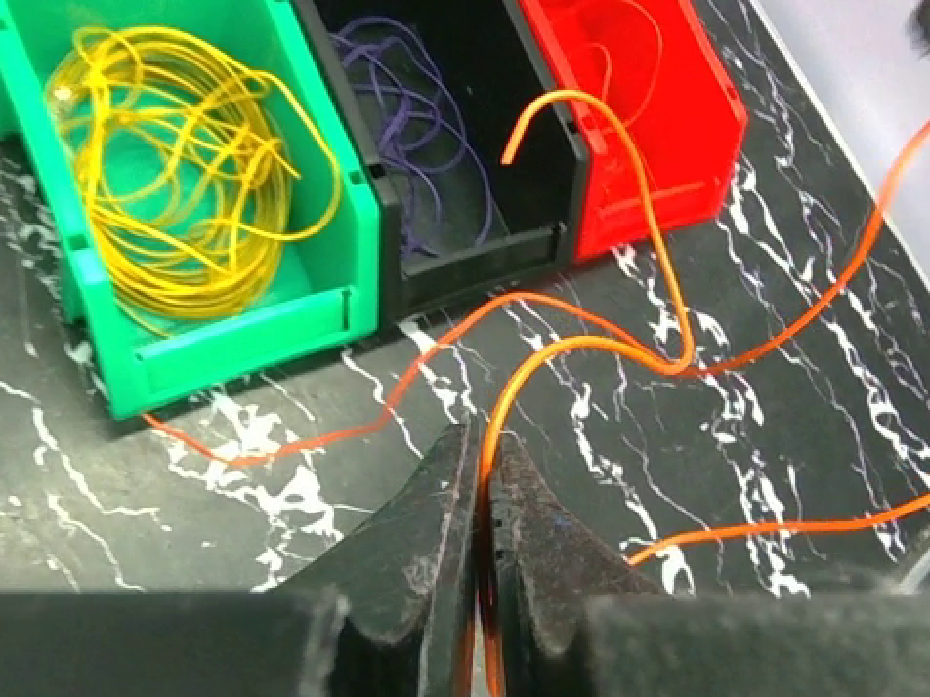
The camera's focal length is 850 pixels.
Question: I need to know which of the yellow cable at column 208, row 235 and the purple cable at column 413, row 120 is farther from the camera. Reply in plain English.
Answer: The purple cable.

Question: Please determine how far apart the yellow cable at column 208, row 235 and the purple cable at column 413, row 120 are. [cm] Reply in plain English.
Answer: 14.0 centimeters

